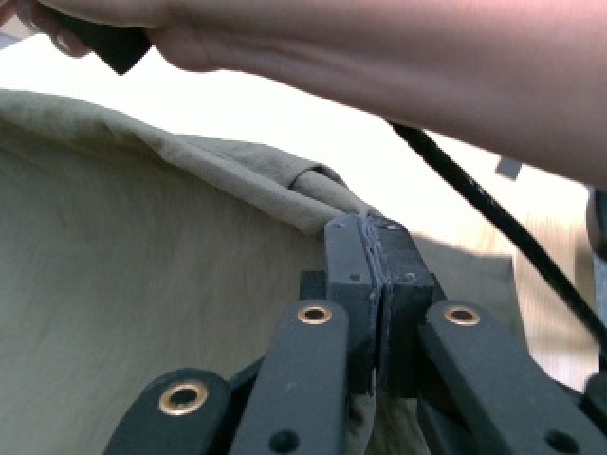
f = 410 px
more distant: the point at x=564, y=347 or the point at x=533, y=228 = the point at x=533, y=228
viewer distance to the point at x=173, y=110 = 41.1 centimetres
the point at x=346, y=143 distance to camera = 39.7 centimetres
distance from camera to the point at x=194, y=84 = 44.2 centimetres
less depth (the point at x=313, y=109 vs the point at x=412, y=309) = the point at x=412, y=309
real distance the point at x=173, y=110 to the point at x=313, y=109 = 14.0 centimetres
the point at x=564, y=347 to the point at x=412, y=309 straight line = 25.9 centimetres
